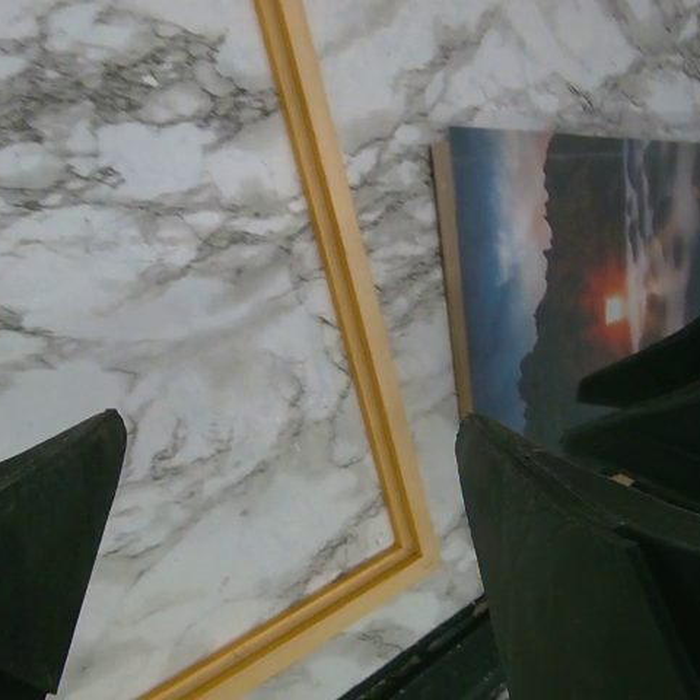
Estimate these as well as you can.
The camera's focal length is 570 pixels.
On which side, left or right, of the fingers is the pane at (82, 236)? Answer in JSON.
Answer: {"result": "left"}
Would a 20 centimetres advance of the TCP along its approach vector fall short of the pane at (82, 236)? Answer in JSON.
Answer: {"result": false}
